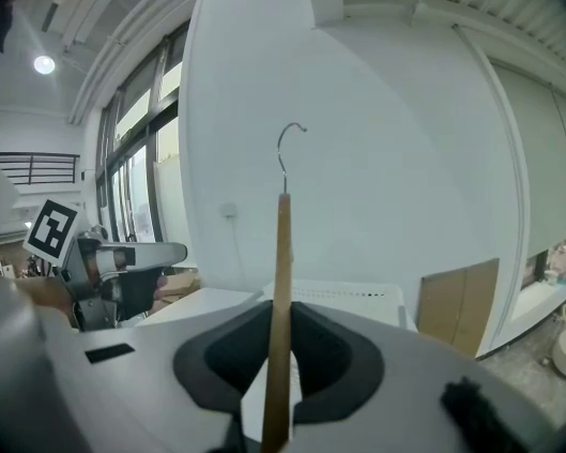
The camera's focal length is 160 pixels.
How far away from the viewer does pixel (185, 134) sit?
103.6 centimeters
Roughly how much farther back than pixel (296, 284) is pixel (241, 211)?
47.7 centimeters
Are the camera and pixel (180, 104) separated by more than 50 centimeters? (Y/N)
Y
Give the depth of pixel (262, 147) relative to the camera.
87.4 centimeters
what's the real distance pixel (241, 211) to pixel (296, 284)
62.8 centimeters
